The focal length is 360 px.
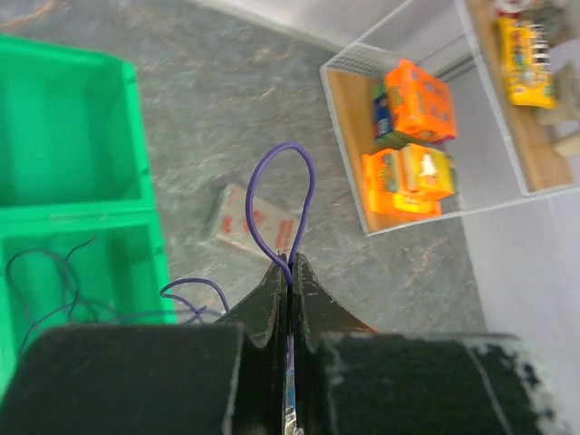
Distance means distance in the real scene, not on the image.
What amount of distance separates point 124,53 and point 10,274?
0.27 meters

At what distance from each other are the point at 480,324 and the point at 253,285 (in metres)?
0.56

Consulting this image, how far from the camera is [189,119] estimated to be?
440 millimetres

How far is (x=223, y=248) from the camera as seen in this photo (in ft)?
1.41

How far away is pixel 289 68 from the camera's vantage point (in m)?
0.57

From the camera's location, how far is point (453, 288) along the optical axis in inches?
28.26

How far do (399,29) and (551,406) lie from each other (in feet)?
2.52

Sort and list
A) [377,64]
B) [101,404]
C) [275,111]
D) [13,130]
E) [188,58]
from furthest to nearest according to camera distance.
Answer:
[377,64] > [275,111] > [188,58] > [13,130] > [101,404]

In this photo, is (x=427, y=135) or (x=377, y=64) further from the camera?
(x=377, y=64)

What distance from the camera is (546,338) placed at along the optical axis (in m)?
0.72

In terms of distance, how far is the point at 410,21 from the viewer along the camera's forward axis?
65.6 centimetres

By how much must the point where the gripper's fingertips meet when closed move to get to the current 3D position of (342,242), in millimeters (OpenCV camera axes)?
(75, 18, 404)

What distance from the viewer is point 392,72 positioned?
575mm

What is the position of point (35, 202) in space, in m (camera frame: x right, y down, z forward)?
(-0.240, -0.015, 0.324)

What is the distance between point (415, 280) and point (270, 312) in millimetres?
609

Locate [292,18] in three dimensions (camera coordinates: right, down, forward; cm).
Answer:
(-0.6, -33.6, 59.2)

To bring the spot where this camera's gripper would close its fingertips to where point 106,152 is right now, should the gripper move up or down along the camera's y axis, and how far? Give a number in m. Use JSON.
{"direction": "up", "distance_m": 0.088}

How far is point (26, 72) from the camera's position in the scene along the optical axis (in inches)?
12.99

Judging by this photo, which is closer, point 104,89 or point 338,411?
point 338,411

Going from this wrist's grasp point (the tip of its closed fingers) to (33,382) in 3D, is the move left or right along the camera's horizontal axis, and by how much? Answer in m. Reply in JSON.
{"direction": "left", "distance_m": 0.020}

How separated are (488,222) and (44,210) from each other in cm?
81.6

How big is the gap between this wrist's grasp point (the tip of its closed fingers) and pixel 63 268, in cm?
27.4

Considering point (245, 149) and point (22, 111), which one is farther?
point (245, 149)

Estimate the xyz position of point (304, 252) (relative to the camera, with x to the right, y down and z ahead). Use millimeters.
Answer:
(13, 48, 504)

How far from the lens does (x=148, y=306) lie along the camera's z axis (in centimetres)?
31.9

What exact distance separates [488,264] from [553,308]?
146 millimetres

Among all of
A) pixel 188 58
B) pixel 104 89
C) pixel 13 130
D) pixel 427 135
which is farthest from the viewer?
pixel 427 135
